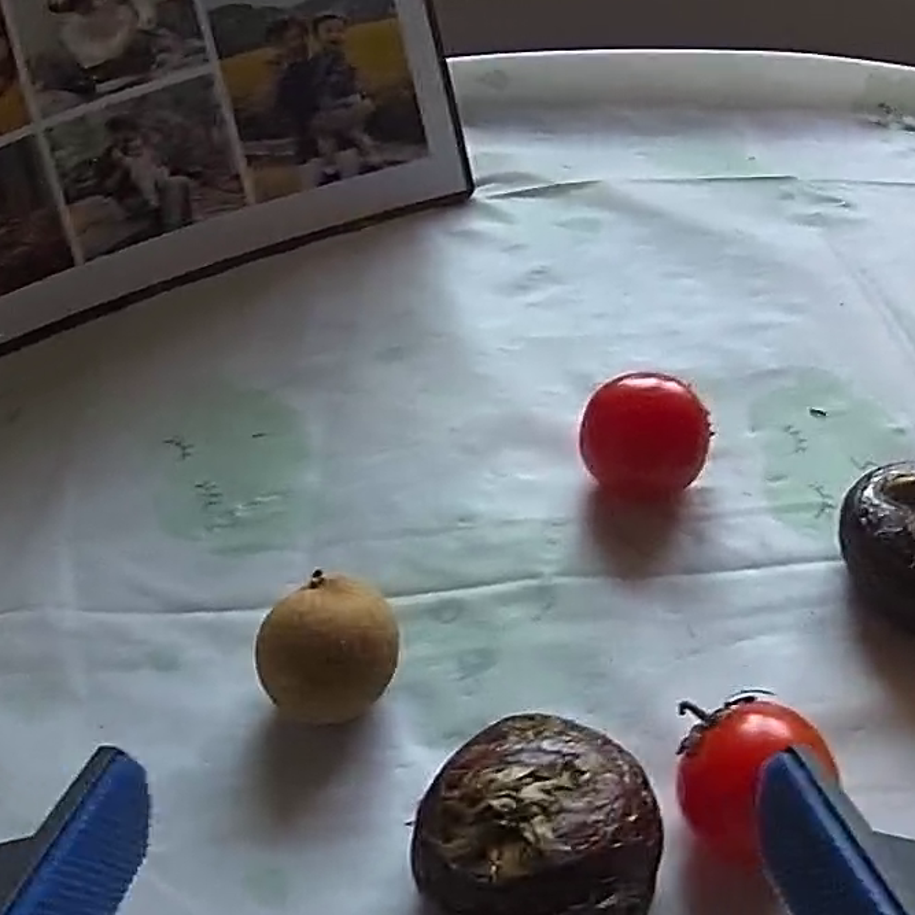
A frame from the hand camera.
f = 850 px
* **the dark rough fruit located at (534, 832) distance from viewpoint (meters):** 0.114
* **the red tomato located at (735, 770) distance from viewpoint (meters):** 0.121
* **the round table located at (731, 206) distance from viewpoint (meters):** 0.280
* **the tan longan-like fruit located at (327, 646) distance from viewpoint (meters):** 0.146
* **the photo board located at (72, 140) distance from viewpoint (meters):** 0.248
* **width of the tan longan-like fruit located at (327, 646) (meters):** 0.028
